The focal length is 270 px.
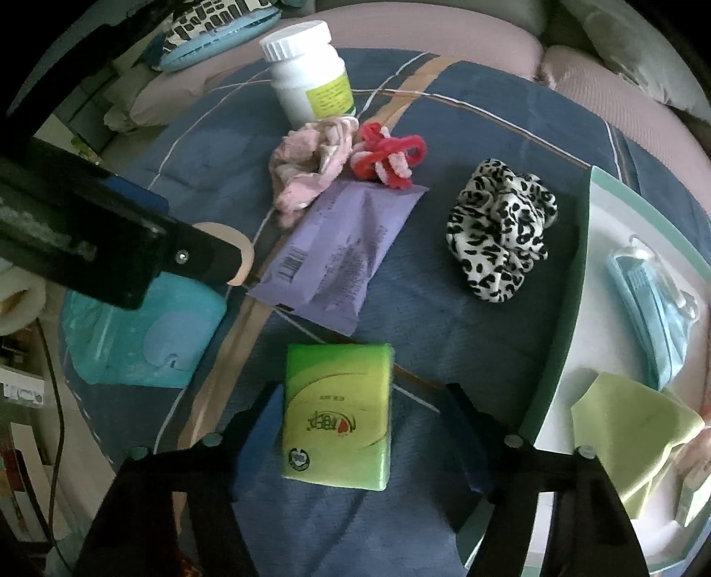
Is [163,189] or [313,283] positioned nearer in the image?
[313,283]

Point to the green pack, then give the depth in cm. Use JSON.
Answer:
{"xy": [337, 417], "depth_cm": 10.2}

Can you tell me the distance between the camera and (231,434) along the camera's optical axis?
0.07m

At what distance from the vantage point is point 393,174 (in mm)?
141

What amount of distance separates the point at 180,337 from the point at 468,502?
17.2cm

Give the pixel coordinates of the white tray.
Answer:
(600, 248)

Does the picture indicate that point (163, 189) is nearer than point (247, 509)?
No

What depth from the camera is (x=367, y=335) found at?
0.14 m

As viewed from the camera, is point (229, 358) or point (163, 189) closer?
point (229, 358)

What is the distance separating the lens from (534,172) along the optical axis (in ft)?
0.47

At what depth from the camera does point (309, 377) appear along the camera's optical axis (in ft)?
0.36

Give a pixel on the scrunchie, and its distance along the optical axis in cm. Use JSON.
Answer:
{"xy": [502, 226], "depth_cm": 10.3}

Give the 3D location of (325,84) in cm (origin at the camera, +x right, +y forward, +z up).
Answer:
(-2.5, 14.2, 16.2)

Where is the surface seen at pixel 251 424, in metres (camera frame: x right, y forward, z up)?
(-0.036, 0.080, -0.037)

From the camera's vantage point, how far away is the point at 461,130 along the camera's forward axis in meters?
0.16

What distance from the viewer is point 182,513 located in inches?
4.63

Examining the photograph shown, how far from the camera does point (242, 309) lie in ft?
0.50

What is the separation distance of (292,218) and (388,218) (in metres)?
0.06

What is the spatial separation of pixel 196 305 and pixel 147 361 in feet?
0.14

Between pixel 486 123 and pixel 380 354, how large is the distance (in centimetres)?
19.7
